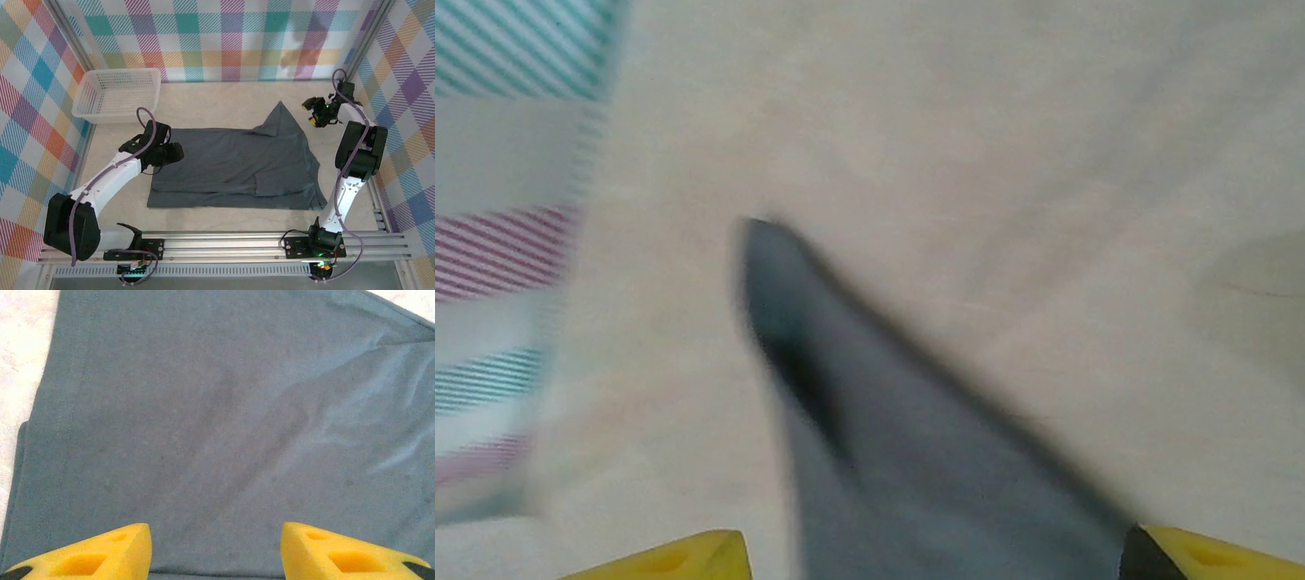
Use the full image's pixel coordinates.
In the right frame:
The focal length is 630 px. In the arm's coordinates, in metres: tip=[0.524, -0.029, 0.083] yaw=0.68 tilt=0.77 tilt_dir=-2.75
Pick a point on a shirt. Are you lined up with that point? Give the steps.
Shirt: pixel (901, 497)
Going straight down, the gripper lands at: (1133, 426)
Gap right in the picture ≈ -0.075 m
Gap up in the picture ≈ -0.047 m
Picture right, in the arm's axes = (cos(yaw), sin(yaw)) = (cos(0.68), sin(0.68)) = (0.778, 0.629)
Picture up, in the arm's axes = (-sin(yaw), cos(yaw)) = (-0.629, 0.778)
Move = gap right × picture right + gap up × picture up = -0.075 × (0.778, 0.629) + (-0.047) × (-0.629, 0.778) = (-0.029, -0.084) m
Target = tip + move = (0.524, -0.029) + (-0.029, -0.084) = (0.495, -0.113) m
Distance to move = √((-0.029)² + (-0.084)²) = 0.089 m
Lined up (within 0.02 m)? 0.089 ≥ 0.02, so no
